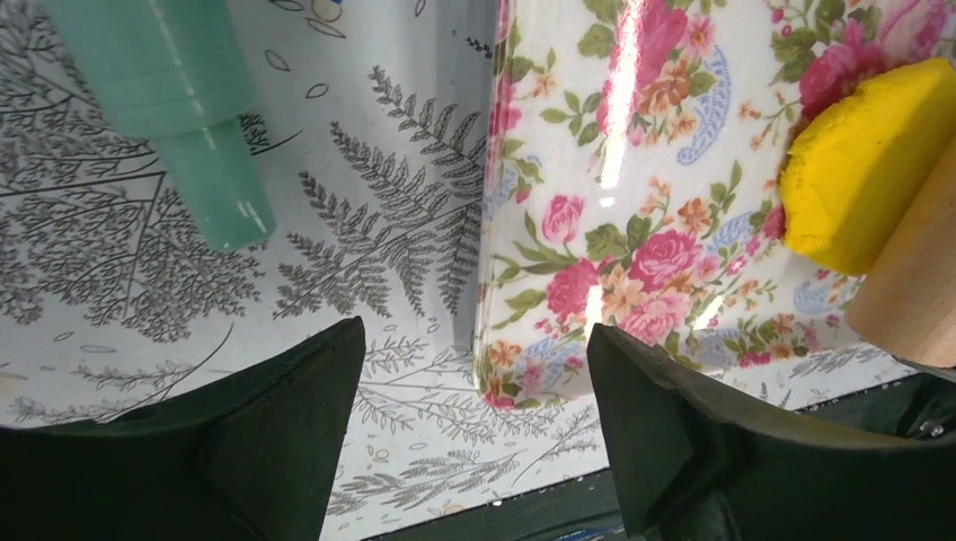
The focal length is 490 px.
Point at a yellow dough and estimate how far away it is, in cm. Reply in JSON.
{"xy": [867, 149], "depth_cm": 18.1}
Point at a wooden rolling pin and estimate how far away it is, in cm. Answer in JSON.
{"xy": [901, 315], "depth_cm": 18.5}
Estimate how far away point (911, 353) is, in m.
0.186
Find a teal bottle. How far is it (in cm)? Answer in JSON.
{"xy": [153, 50], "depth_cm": 9.7}
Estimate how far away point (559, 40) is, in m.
0.143
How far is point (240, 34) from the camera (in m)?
0.124
